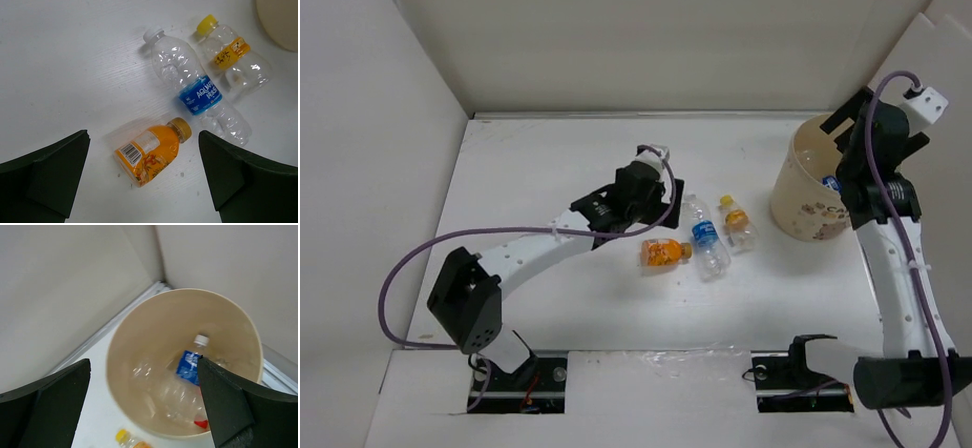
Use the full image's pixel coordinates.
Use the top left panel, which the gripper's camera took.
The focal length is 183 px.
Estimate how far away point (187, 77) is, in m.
0.27
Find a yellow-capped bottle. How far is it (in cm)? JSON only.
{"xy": [233, 58], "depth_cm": 28.6}
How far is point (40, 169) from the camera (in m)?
0.09
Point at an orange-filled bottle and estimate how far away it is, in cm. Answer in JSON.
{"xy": [151, 152], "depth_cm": 24.6}
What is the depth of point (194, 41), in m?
0.33
